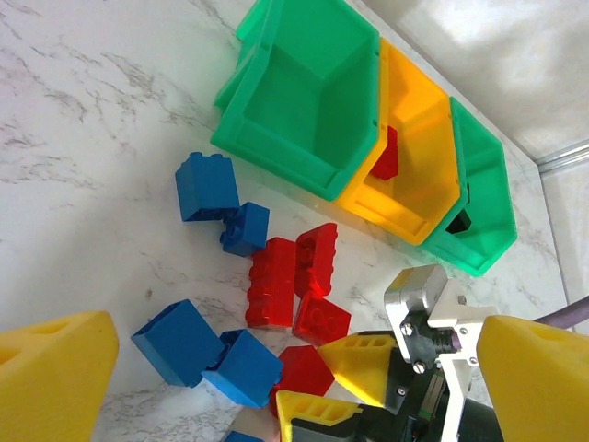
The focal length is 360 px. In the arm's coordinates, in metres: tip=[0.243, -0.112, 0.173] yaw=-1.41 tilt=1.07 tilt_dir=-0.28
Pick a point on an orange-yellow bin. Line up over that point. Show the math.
Orange-yellow bin: at (385, 207)
Going straight down, the gripper lands at: (138, 348)
Offset right in the image ≈ 0.197 m
Offset up in the image ≈ 0.135 m
Image right, in the arm's axes = (cos(yaw), sin(yaw)) = (cos(-1.41), sin(-1.41)) = (0.160, -0.987)
Image up, in the arm's axes = (-sin(yaw), cos(yaw)) = (0.987, 0.160)
Move = offset right × image right + offset up × image up = 0.197 × (0.160, -0.987) + 0.135 × (0.987, 0.160) = (0.165, -0.173) m
Target = tip + move = (0.243, -0.112) + (0.165, -0.173) = (0.408, -0.285) m
Distance to move = √(0.165² + (-0.173)²) = 0.239 m
Lined up before the move (within 0.02 m)? 0.239 ≥ 0.02, so no
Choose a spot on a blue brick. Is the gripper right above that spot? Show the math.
Blue brick: at (177, 341)
Going straight down, the gripper lands at: (138, 348)
Offset right in the image ≈ 0.018 m
Offset up in the image ≈ 0.005 m
Image right, in the arm's axes = (cos(yaw), sin(yaw)) = (cos(-1.41), sin(-1.41)) = (0.160, -0.987)
Image up, in the arm's axes = (-sin(yaw), cos(yaw)) = (0.987, 0.160)
Move = offset right × image right + offset up × image up = 0.018 × (0.160, -0.987) + 0.005 × (0.987, 0.160) = (0.008, -0.017) m
Target = tip + move = (0.243, -0.112) + (0.008, -0.017) = (0.251, -0.129) m
Distance to move = √(0.008² + (-0.017)²) = 0.019 m
Lined up (within 0.02 m)? 0.019 < 0.02, so yes
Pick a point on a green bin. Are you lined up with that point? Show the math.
Green bin: at (297, 103)
Going straight down, the gripper lands at: (138, 348)
Offset right in the image ≈ 0.121 m
Offset up in the image ≈ 0.246 m
Image right, in the arm's axes = (cos(yaw), sin(yaw)) = (cos(-1.41), sin(-1.41)) = (0.160, -0.987)
Image up, in the arm's axes = (-sin(yaw), cos(yaw)) = (0.987, 0.160)
Move = offset right × image right + offset up × image up = 0.121 × (0.160, -0.987) + 0.246 × (0.987, 0.160) = (0.262, -0.080) m
Target = tip + move = (0.243, -0.112) + (0.262, -0.080) = (0.505, -0.192) m
Distance to move = √(0.262² + (-0.080)²) = 0.274 m
Lined up (within 0.02 m)? 0.274 ≥ 0.02, so no
